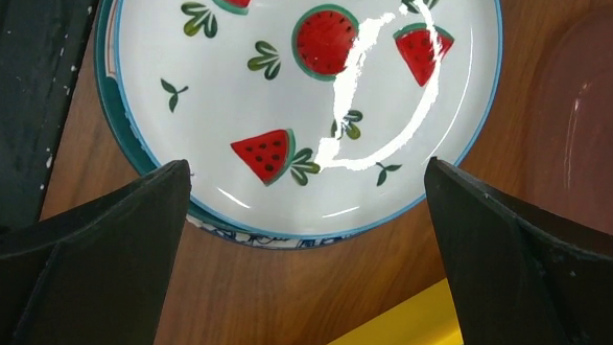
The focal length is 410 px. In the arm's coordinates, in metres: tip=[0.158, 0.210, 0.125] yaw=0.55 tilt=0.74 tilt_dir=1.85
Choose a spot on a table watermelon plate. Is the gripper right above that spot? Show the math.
Table watermelon plate: pixel (307, 27)
Going straight down, the gripper lands at: (271, 124)
Offset right in the image ≈ 0.020 m
Offset up in the image ≈ 0.053 m
Image right, in the arm's axes = (cos(yaw), sin(yaw)) = (cos(0.55), sin(0.55)) = (0.853, 0.523)
Image up, in the arm's axes = (-sin(yaw), cos(yaw)) = (-0.523, 0.853)
Move = offset right * image right + offset up * image up = 0.020 * (0.853, 0.523) + 0.053 * (-0.523, 0.853) = (-0.011, 0.056) m
New position = tip + move = (0.158, 0.210) + (-0.011, 0.056) = (0.147, 0.266) m
Length of the move = sqrt((-0.011)^2 + 0.056^2) = 0.057 m
Lined up (within 0.02 m)? 0.057 >= 0.02, so no
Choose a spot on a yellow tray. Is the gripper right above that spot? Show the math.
Yellow tray: pixel (419, 330)
Going straight down, the gripper lands at: (271, 124)
Offset right in the image ≈ 0.093 m
Offset up in the image ≈ -0.139 m
Image right, in the arm's axes = (cos(yaw), sin(yaw)) = (cos(0.55), sin(0.55)) = (0.853, 0.523)
Image up, in the arm's axes = (-sin(yaw), cos(yaw)) = (-0.523, 0.853)
Move = offset right * image right + offset up * image up = 0.093 * (0.853, 0.523) + (-0.139) * (-0.523, 0.853) = (0.152, -0.070) m
New position = tip + move = (0.158, 0.210) + (0.152, -0.070) = (0.310, 0.140) m
Length of the move = sqrt(0.152^2 + (-0.070)^2) = 0.167 m
Lined up (within 0.02 m)? 0.167 >= 0.02, so no
